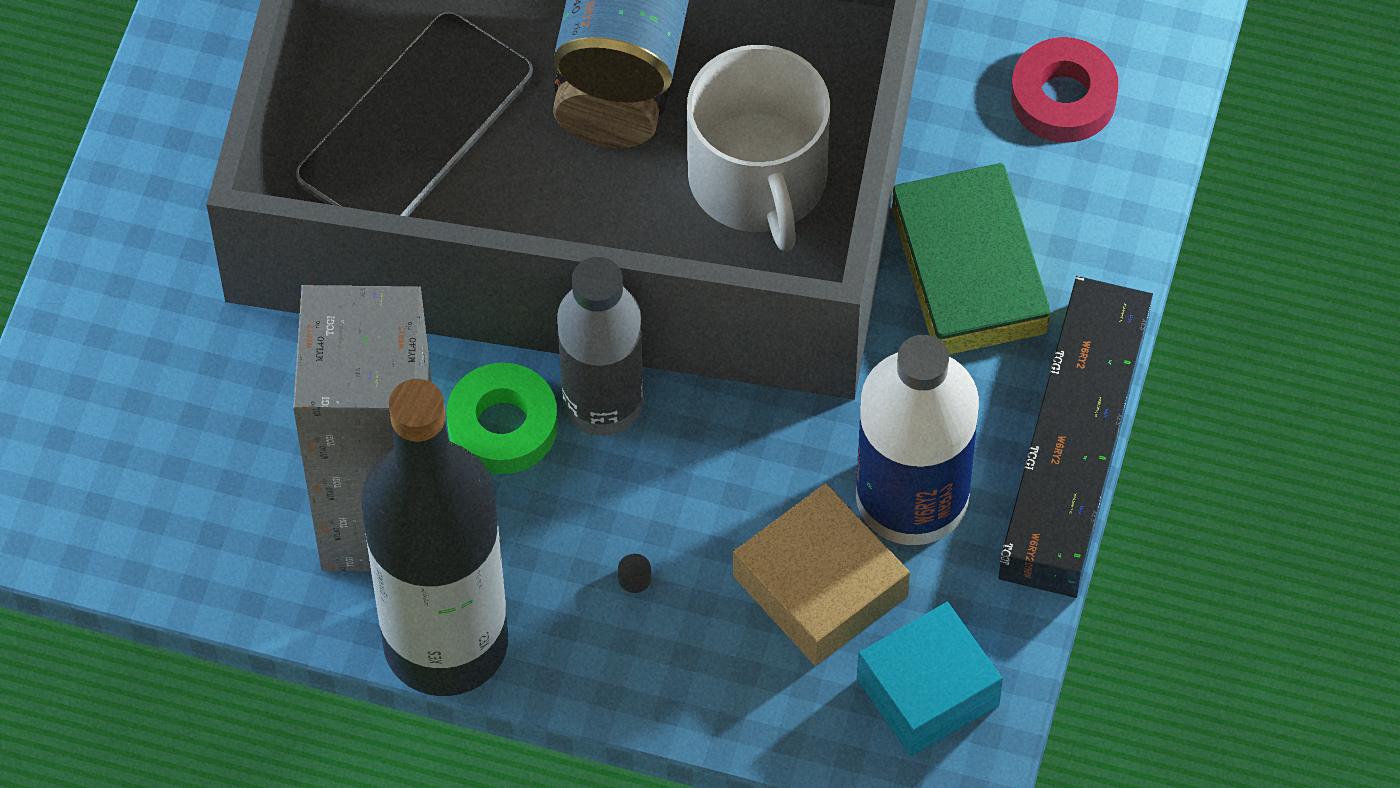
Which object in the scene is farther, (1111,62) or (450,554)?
(1111,62)

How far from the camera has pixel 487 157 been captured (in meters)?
2.939

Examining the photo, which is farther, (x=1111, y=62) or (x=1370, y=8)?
(x=1370, y=8)

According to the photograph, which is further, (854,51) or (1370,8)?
(1370,8)

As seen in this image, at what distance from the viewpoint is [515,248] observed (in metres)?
2.771

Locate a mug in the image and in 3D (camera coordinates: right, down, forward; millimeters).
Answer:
(758, 140), at (37, -162, 2939)

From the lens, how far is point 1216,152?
13.208 feet

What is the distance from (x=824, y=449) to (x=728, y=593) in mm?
115

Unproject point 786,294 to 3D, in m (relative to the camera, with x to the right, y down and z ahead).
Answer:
(0.052, -0.059, 2.757)

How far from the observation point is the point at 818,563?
9.070 ft

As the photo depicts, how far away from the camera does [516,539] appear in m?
2.813

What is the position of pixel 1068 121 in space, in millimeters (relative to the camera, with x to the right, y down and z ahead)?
(234, -173, 2931)

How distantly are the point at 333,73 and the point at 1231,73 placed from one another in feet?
4.280

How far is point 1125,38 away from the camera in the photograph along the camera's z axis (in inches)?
117.43

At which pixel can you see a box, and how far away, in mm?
[351, 401], 2620 mm

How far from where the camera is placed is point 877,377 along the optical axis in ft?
8.898

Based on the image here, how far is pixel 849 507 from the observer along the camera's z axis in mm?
2783

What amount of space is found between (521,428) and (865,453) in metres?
0.224

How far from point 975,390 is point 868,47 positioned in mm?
343
